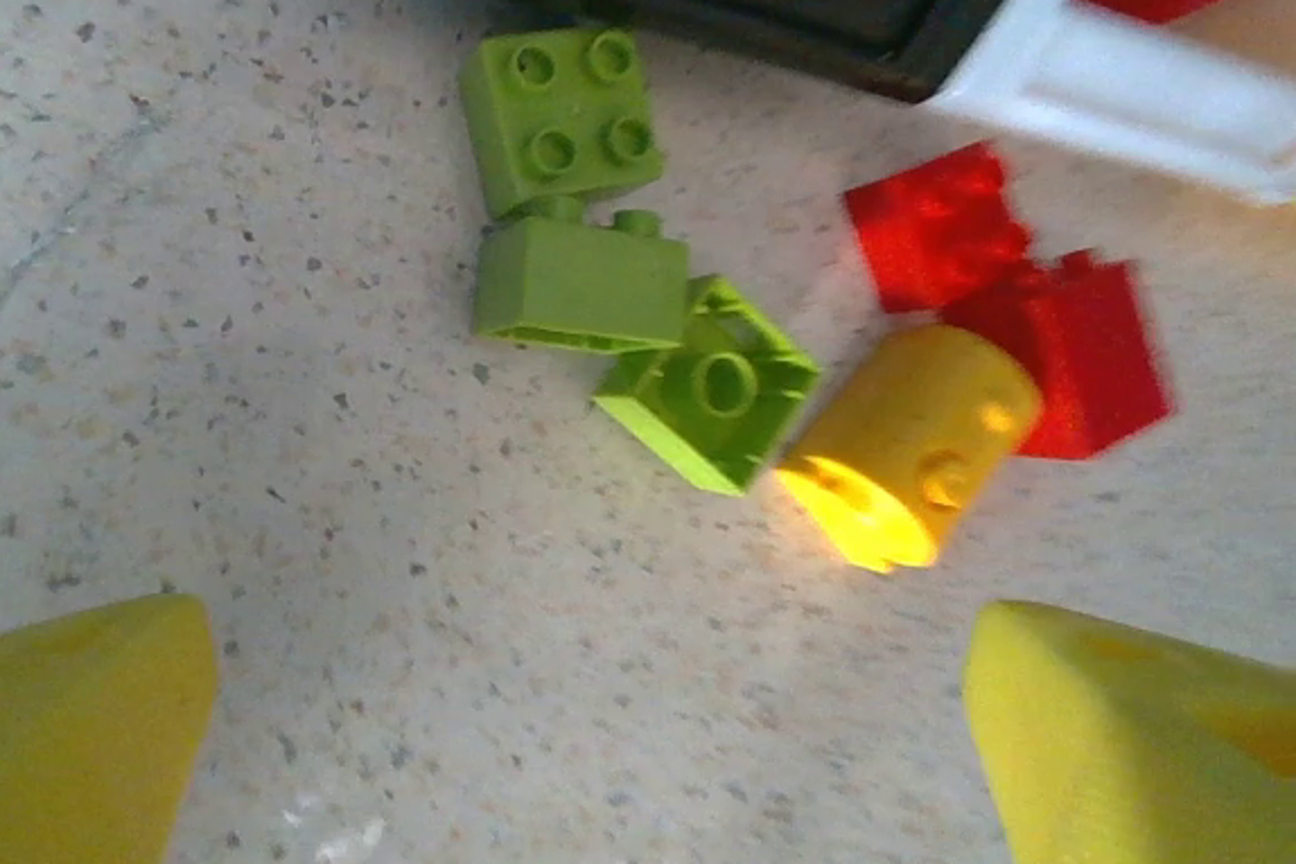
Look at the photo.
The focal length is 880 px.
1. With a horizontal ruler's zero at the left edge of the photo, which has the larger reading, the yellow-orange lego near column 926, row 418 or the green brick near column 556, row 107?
the yellow-orange lego
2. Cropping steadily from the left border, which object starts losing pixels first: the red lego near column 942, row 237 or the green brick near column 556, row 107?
the green brick
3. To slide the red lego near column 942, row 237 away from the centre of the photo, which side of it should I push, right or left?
left
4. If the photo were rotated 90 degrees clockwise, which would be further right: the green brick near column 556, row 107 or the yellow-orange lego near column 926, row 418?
the green brick
